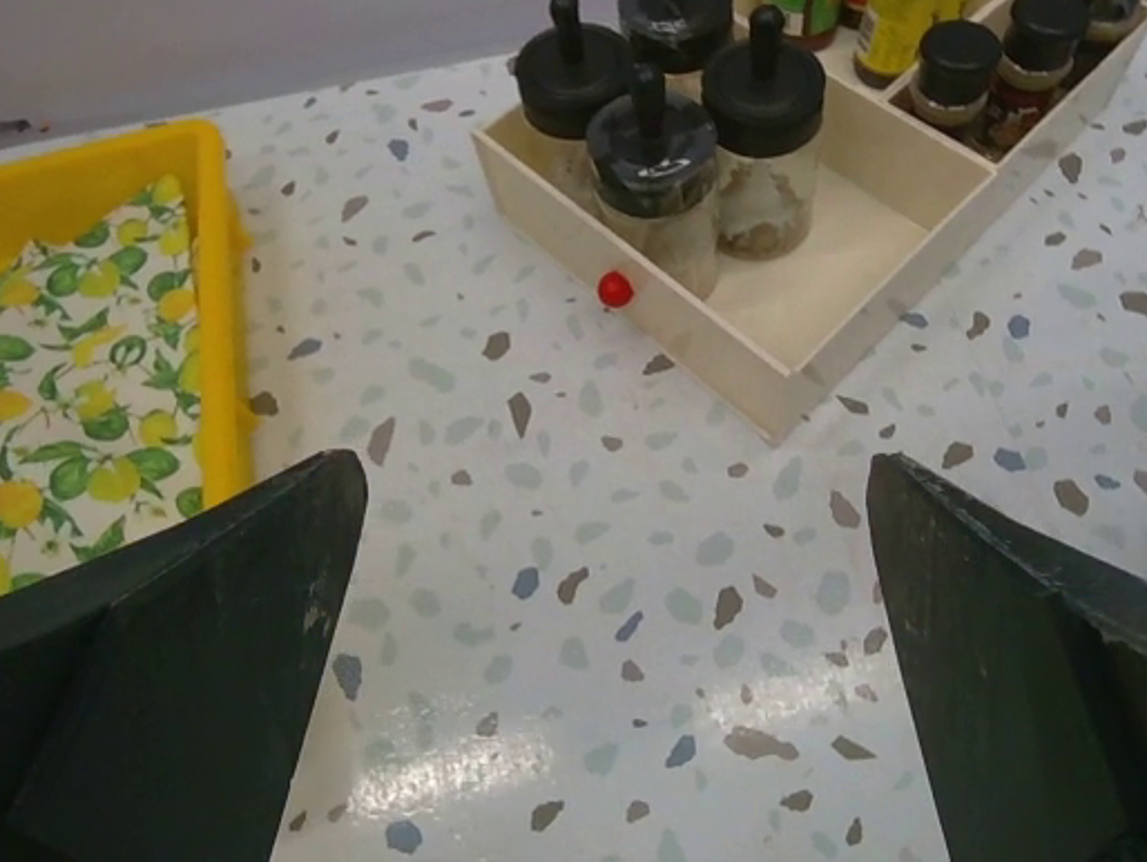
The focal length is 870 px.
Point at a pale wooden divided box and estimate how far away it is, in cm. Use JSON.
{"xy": [907, 197], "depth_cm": 50.2}
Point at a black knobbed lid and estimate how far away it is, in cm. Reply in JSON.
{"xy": [570, 70], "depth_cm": 43.5}
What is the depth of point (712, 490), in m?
0.43
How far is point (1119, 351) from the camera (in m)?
0.47
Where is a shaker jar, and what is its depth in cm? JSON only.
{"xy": [764, 90], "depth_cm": 42.3}
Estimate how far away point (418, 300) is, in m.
0.51
